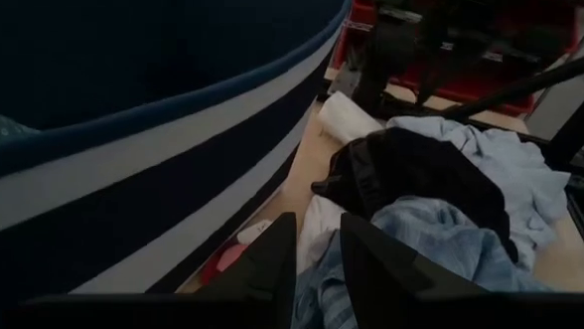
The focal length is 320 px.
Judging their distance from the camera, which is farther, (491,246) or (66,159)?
(491,246)

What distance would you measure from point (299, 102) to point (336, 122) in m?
0.313

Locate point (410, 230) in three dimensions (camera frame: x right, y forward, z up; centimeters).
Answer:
(8.5, 22.9, -4.7)

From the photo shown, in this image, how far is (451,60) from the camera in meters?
0.343

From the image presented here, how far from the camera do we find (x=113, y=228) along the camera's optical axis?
0.479ft

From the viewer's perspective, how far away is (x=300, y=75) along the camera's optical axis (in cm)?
20.7

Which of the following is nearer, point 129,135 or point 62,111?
point 129,135

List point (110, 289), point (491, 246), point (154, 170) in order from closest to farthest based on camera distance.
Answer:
point (154, 170)
point (110, 289)
point (491, 246)

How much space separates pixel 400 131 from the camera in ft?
1.560

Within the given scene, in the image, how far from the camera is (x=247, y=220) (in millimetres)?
368

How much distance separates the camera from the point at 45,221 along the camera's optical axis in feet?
0.374

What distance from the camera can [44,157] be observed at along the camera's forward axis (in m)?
0.097

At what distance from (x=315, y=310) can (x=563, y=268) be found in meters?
0.367

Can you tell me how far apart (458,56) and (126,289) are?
0.368m

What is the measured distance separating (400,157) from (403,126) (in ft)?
0.360

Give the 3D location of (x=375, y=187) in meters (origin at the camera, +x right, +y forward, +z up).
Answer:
(0.106, 0.406, -0.029)

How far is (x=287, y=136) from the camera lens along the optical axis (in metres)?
0.270

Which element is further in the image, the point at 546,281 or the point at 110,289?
the point at 546,281

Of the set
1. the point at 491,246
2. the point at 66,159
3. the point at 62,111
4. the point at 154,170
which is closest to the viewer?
the point at 66,159

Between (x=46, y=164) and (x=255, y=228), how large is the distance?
300 millimetres

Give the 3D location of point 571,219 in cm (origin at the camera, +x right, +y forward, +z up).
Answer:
(43.6, 49.6, -8.5)

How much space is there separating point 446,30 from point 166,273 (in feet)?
1.141

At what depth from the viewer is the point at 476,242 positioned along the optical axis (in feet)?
0.744
